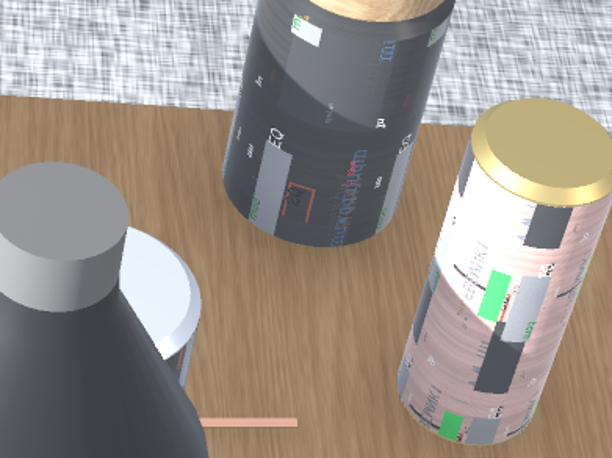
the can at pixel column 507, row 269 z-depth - 0.840 meters
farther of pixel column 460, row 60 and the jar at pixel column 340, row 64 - pixel column 460, row 60
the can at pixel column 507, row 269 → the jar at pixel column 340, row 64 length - 0.109 meters
